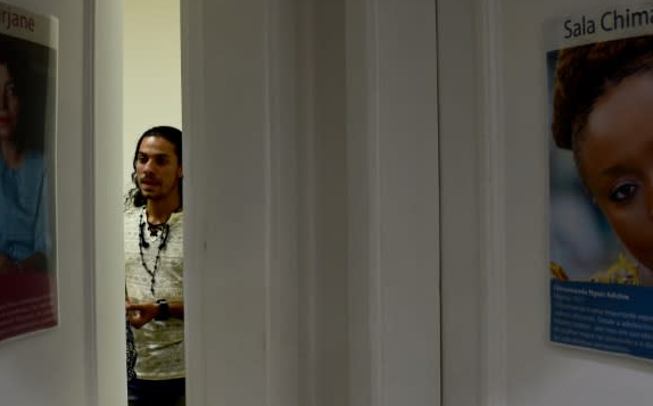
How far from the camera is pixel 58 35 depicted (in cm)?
108

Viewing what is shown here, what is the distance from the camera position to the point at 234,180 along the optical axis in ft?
4.01

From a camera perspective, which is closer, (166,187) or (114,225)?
(114,225)

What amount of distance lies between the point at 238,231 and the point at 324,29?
1.33ft

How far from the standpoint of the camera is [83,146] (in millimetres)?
1144

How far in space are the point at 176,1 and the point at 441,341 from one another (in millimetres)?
2395

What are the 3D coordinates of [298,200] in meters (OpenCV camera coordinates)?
(-0.05, 0.00, 1.26)

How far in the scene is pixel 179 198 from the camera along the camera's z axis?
2.57 m

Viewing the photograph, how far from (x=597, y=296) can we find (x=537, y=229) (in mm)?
129

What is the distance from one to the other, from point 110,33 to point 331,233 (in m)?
0.54

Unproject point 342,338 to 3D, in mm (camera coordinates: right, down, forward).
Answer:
(30, 245, 1234)

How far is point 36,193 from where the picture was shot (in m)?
1.03

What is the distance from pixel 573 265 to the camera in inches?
37.4

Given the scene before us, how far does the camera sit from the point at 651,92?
0.86 m

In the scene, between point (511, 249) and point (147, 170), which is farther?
point (147, 170)

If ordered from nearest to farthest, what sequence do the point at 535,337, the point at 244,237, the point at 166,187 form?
1. the point at 535,337
2. the point at 244,237
3. the point at 166,187

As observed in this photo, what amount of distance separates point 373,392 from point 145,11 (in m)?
2.43

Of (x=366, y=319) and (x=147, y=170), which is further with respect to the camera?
(x=147, y=170)

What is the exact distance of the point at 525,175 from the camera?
3.31 feet

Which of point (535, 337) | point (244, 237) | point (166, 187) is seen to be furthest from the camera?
point (166, 187)

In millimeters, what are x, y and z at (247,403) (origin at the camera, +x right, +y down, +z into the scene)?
(-140, 355, 1214)

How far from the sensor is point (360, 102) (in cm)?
112

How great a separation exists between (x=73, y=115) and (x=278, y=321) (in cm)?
49
